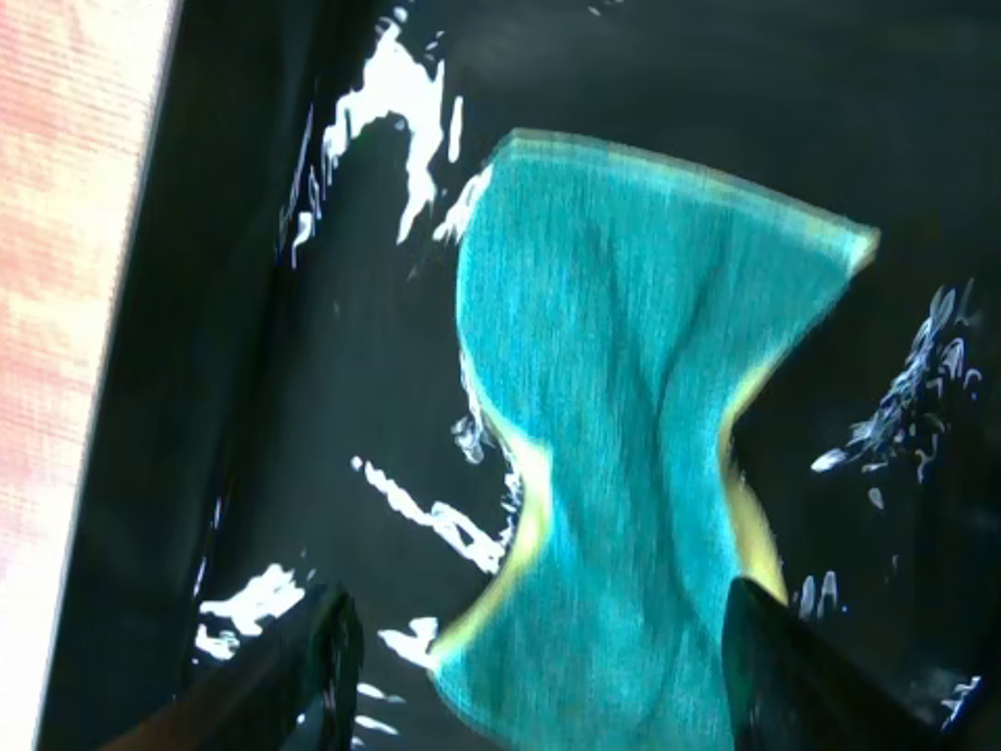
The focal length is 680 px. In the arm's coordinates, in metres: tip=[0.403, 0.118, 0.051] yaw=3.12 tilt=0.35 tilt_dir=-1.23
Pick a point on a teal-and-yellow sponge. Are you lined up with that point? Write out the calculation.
Teal-and-yellow sponge: at (635, 420)
Going straight down, the gripper lands at: (550, 561)
Gap right in the image ≈ 0.013 m
Gap up in the image ≈ 0.025 m
Image right, in the arm's axes = (cos(yaw), sin(yaw)) = (cos(3.12), sin(3.12)) = (-1.000, 0.022)
Image up, in the arm's axes = (-sin(yaw), cos(yaw)) = (-0.022, -1.000)
Move = gap right * image right + gap up * image up = 0.013 * (-1.000, 0.022) + 0.025 * (-0.022, -1.000) = (-0.014, -0.025) m
New position = tip + move = (0.403, 0.118) + (-0.014, -0.025) = (0.389, 0.093) m
Distance to move = sqrt((-0.014)^2 + (-0.025)^2) = 0.029 m
Lined up (within 0.02 m)? 0.029 >= 0.02, so no
